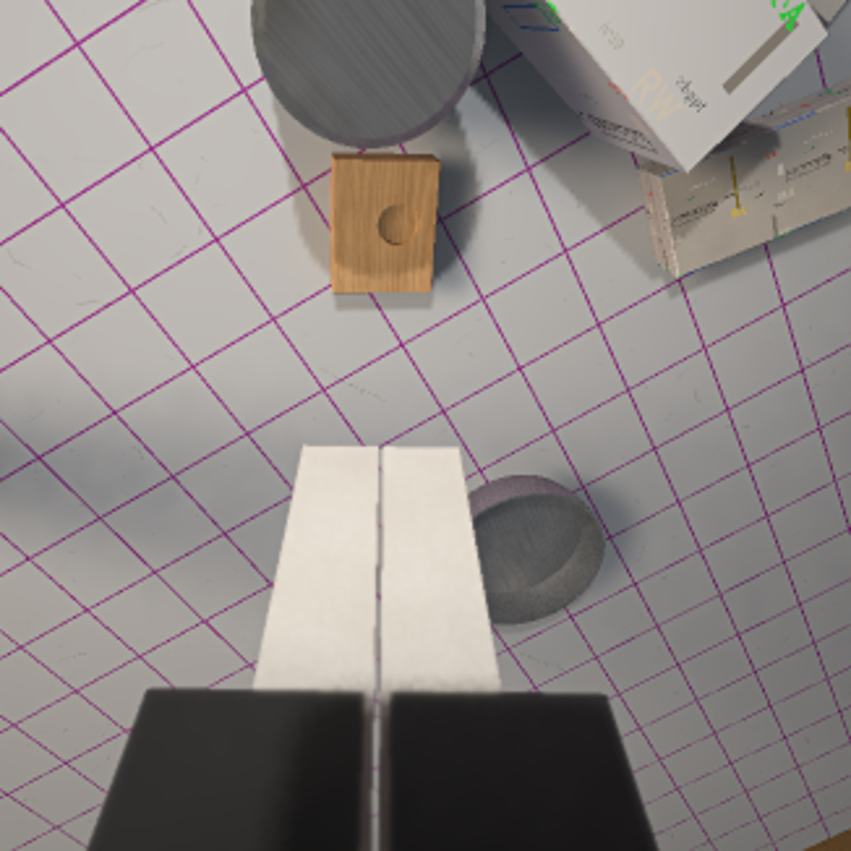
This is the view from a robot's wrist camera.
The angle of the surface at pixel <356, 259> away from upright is 90°.
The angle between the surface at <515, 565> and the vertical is 90°.
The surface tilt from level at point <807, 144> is 0°.
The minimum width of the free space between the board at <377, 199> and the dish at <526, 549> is 13.6 cm.
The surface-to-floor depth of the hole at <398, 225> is 0.5 cm.
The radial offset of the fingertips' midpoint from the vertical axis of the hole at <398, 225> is 4.2 cm.
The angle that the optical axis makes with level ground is 57°.
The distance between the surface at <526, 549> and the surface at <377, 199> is 25.6 cm.
